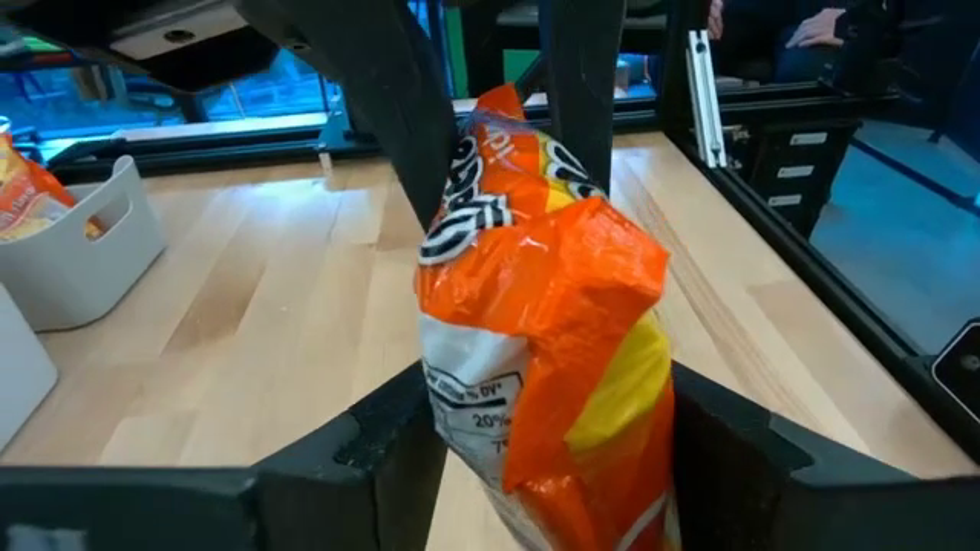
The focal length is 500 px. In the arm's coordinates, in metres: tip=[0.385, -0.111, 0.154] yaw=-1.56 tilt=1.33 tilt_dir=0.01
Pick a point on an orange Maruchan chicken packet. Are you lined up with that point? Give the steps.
Orange Maruchan chicken packet: pixel (542, 270)
Where the gripper would land if it went straight down: (540, 366)
Gap right in the picture ≈ -0.002 m
Gap up in the picture ≈ -0.025 m (measured in the arm's xy plane; from this camera angle, the point appears above the landing spot)
Picture right, in the arm's axes = (cos(yaw), sin(yaw)) = (cos(-1.56), sin(-1.56)) = (0.011, -1.000)
Picture up, in the arm's axes = (-sin(yaw), cos(yaw)) = (1.000, 0.011)
Move = gap right · picture right + gap up · picture up = -0.002 · (0.011, -1.000) + (-0.025) · (1.000, 0.011) = (-0.025, 0.002) m
Goal = tip + move = (0.385, -0.111) + (-0.025, 0.002) = (0.360, -0.109) m
Length of the move = √((-0.025)² + 0.002²) = 0.025 m
Lined up (within 0.02 m)? 0.025 ≥ 0.02, so no
